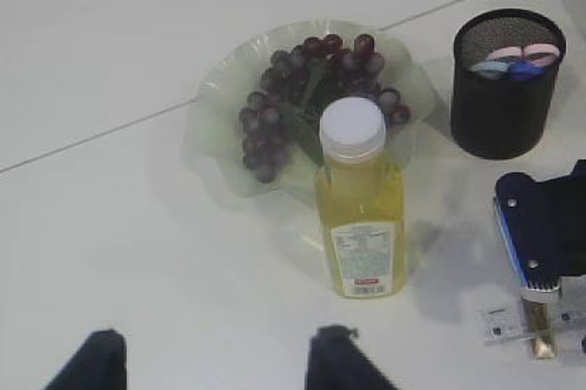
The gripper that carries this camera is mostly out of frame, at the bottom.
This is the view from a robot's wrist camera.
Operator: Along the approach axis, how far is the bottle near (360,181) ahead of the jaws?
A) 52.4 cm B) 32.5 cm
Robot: B)
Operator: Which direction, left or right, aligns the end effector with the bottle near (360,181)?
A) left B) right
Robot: B)
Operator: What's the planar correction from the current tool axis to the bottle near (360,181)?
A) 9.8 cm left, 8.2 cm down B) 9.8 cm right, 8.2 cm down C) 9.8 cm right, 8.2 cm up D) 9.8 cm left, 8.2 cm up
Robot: B)
